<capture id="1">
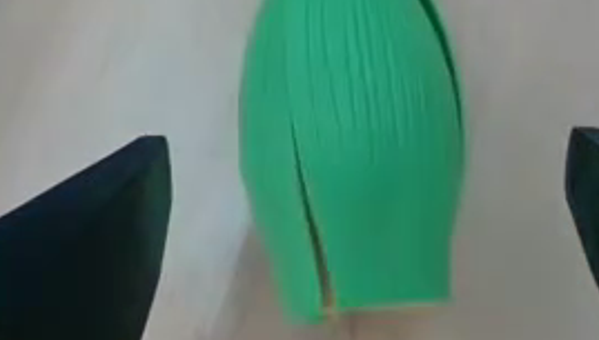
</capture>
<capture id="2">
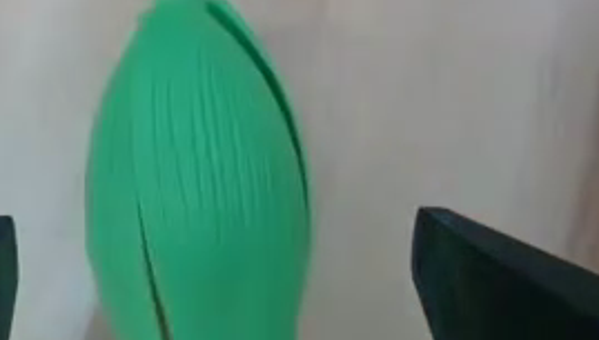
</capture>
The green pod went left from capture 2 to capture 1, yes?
No.
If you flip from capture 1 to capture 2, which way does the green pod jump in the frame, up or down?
Down.
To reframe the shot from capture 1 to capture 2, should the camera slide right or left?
Right.
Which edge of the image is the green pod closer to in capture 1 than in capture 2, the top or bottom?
Top.
